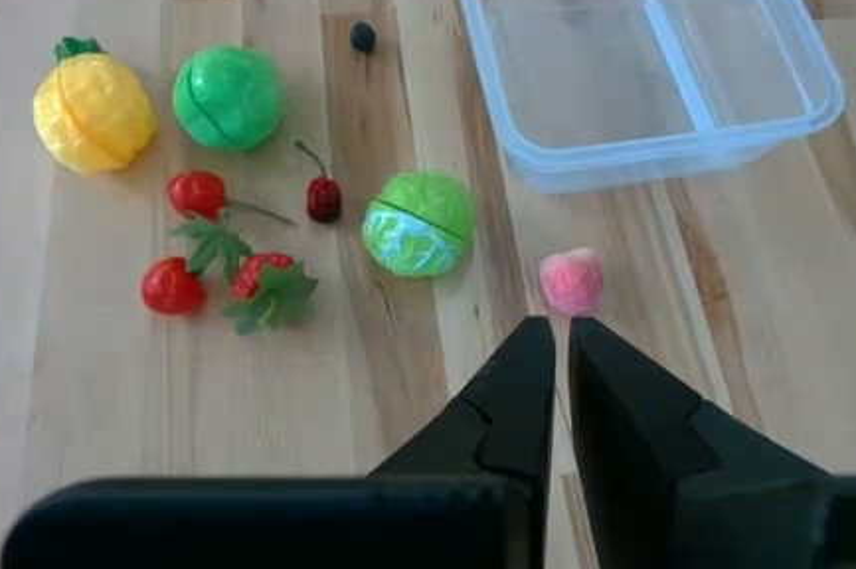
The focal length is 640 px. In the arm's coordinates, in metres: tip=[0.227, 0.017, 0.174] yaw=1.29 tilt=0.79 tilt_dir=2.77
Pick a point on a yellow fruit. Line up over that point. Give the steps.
Yellow fruit: at (93, 105)
Going straight down, the gripper lands at: (497, 468)
Error right in the picture ~ -0.190 m
Error up in the picture ~ 0.149 m
Picture right, in the arm's axes = (cos(yaw), sin(yaw)) = (cos(1.29), sin(1.29)) = (0.277, 0.961)
Picture up, in the arm's axes = (-sin(yaw), cos(yaw)) = (-0.961, 0.277)
Move = error right * picture right + error up * picture up = -0.190 * (0.277, 0.961) + 0.149 * (-0.961, 0.277) = (-0.196, -0.141) m
New position = tip + move = (0.227, 0.017) + (-0.196, -0.141) = (0.031, -0.124) m
Distance to move = sqrt((-0.196)**2 + (-0.141)**2) = 0.241 m
Lined up before moving (within 0.02 m)? 0.241 >= 0.02, so no
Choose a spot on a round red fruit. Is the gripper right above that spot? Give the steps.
Round red fruit: at (172, 289)
Going straight down, the gripper lands at: (497, 468)
Error right in the picture ~ -0.148 m
Error up in the picture ~ 0.072 m
Picture right, in the arm's axes = (cos(yaw), sin(yaw)) = (cos(1.29), sin(1.29)) = (0.277, 0.961)
Picture up, in the arm's axes = (-sin(yaw), cos(yaw)) = (-0.961, 0.277)
Move = error right * picture right + error up * picture up = -0.148 * (0.277, 0.961) + 0.072 * (-0.961, 0.277) = (-0.110, -0.122) m
New position = tip + move = (0.227, 0.017) + (-0.110, -0.122) = (0.117, -0.105) m
Distance to move = sqrt((-0.110)**2 + (-0.122)**2) = 0.164 m
Lined up (within 0.02 m)? 0.164 >= 0.02, so no
